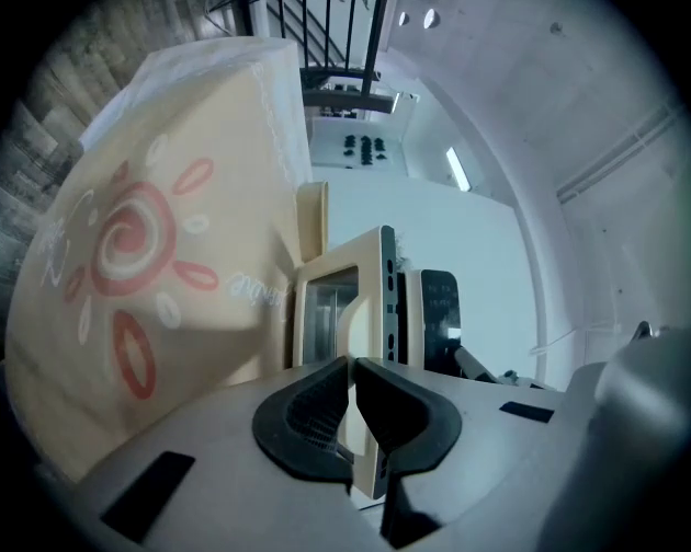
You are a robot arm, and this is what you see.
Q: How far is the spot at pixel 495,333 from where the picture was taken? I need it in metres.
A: About 0.642 metres
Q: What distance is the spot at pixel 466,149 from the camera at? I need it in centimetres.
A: About 225.5 centimetres
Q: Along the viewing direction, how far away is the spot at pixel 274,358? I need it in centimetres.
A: About 18.6 centimetres
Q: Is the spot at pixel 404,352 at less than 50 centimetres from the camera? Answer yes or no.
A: Yes
